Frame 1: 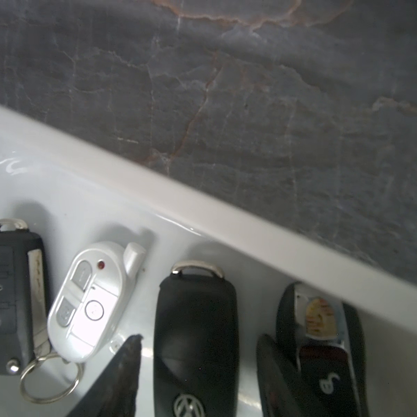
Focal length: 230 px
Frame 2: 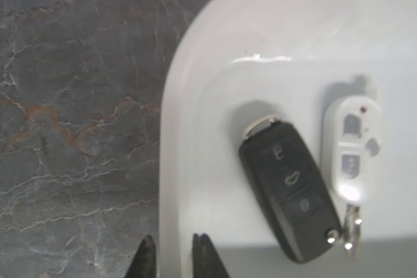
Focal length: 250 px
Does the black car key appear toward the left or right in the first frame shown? left
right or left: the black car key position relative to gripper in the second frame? right
